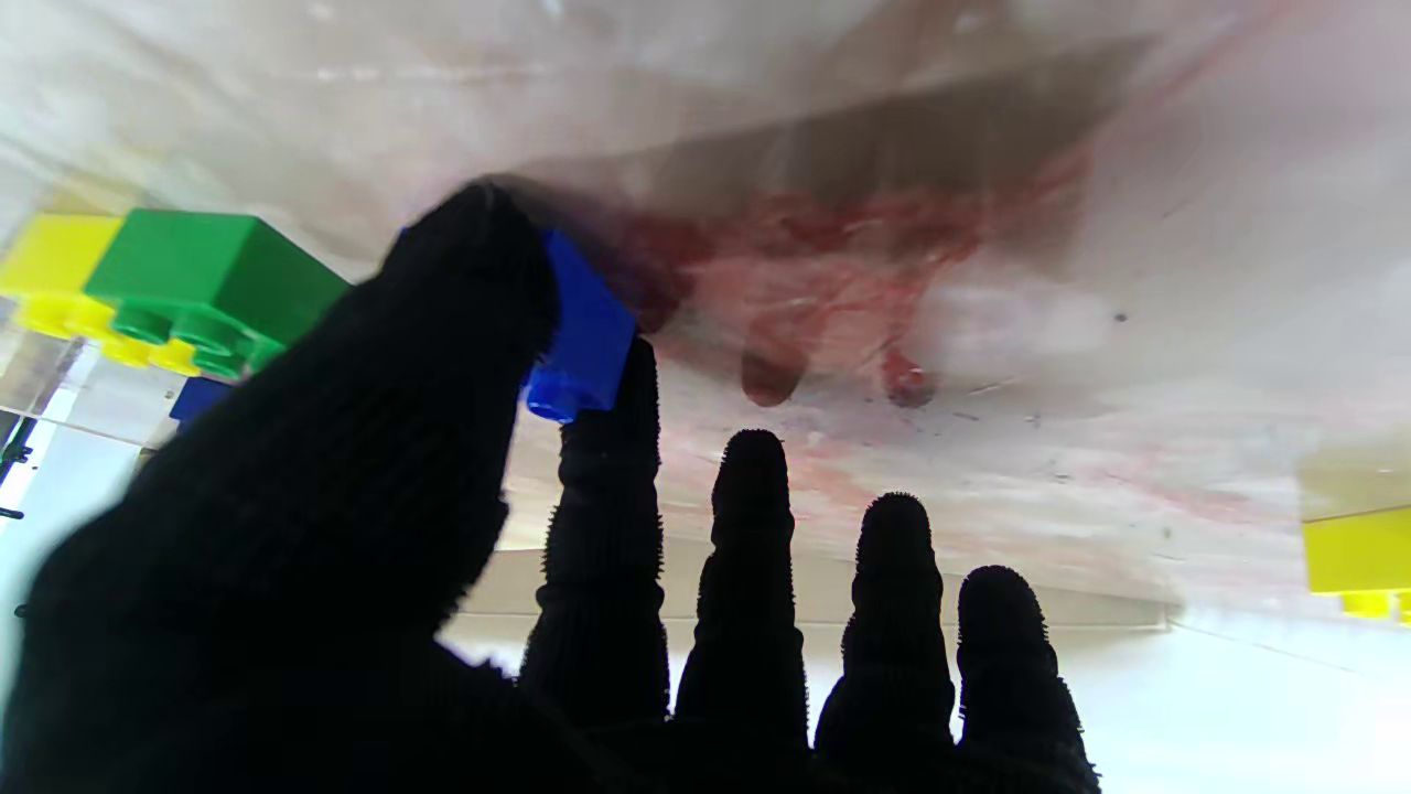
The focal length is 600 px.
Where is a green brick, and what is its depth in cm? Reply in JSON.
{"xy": [203, 277], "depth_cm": 10.6}
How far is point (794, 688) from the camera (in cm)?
12.6
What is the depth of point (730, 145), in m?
0.08
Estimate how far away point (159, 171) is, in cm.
10.5
